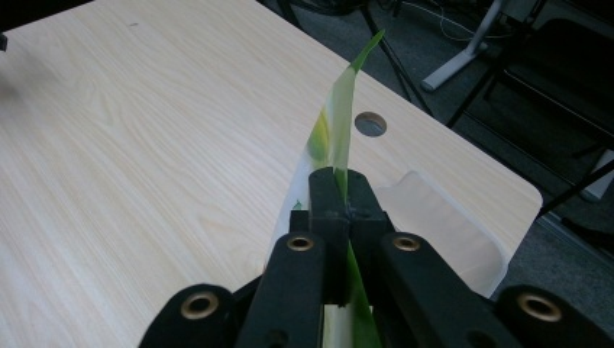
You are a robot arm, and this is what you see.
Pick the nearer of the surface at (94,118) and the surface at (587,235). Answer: the surface at (94,118)
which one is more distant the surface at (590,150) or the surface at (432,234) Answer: the surface at (590,150)
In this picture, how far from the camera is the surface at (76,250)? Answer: 348 millimetres
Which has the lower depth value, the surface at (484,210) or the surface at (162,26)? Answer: the surface at (484,210)
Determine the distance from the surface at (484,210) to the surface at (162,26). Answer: 601 millimetres
